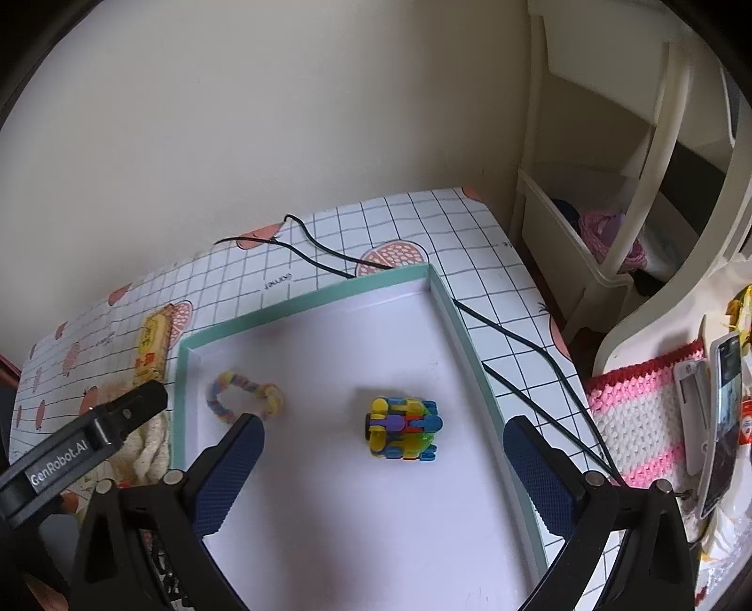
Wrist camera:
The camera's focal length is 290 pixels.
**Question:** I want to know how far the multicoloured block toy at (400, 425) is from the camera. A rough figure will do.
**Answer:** 15 centimetres

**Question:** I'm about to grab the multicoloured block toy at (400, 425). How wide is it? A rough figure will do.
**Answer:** 4 centimetres

